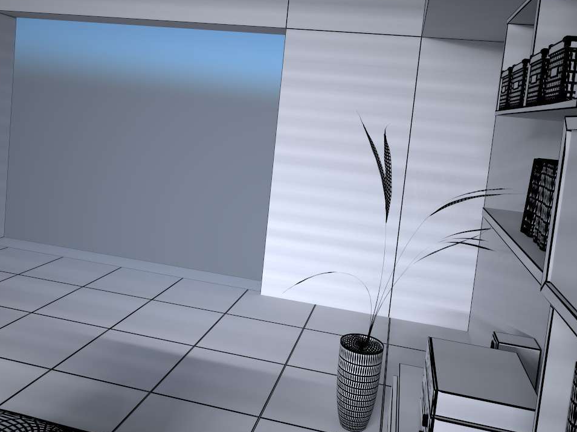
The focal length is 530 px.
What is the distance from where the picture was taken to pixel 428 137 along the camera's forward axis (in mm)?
4074

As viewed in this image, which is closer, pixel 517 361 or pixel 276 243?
pixel 517 361

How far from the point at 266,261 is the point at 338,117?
134 cm

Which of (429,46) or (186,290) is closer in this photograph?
(429,46)

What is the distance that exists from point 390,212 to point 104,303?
229 cm

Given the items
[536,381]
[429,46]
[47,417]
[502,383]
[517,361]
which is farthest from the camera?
[429,46]

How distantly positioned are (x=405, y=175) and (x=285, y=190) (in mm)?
969

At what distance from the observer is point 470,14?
302 cm

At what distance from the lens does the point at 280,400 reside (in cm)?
301

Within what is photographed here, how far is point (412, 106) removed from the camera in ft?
13.3

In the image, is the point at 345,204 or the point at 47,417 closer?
the point at 47,417

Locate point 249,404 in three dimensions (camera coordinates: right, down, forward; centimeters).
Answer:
(-20, 99, 294)

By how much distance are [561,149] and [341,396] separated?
1.91 metres

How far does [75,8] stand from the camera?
452 centimetres

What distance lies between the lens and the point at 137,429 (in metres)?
2.62

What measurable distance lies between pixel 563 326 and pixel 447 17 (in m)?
2.43

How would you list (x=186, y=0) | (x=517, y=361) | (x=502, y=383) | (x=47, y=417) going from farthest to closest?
(x=186, y=0)
(x=47, y=417)
(x=517, y=361)
(x=502, y=383)

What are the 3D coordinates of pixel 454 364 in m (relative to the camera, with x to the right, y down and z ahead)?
(0.58, 0.52, 1.95)

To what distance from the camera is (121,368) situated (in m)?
3.15

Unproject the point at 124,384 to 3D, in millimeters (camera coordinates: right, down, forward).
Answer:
(-888, 904, 2997)

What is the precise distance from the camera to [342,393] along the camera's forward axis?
9.00ft

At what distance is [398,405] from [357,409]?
57cm

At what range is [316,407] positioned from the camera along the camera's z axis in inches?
117
